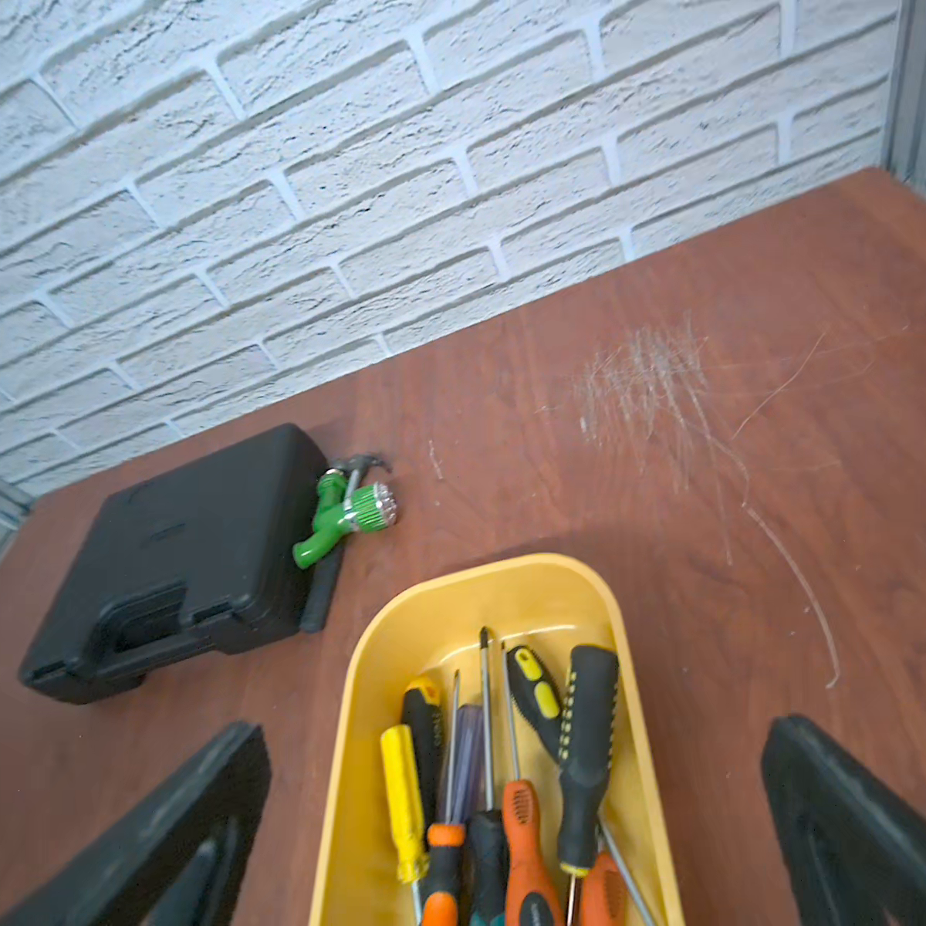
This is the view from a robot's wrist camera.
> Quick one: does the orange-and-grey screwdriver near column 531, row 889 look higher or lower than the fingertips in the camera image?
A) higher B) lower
B
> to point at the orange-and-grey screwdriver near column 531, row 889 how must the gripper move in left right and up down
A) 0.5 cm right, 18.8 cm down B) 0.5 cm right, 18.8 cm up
A
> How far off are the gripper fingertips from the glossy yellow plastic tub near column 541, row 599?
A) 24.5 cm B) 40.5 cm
A
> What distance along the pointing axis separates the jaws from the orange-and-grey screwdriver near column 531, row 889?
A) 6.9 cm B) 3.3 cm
A
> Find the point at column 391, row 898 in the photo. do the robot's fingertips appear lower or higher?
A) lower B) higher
B
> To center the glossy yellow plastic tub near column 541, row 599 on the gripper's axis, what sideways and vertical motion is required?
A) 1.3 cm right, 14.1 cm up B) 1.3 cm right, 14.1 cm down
B
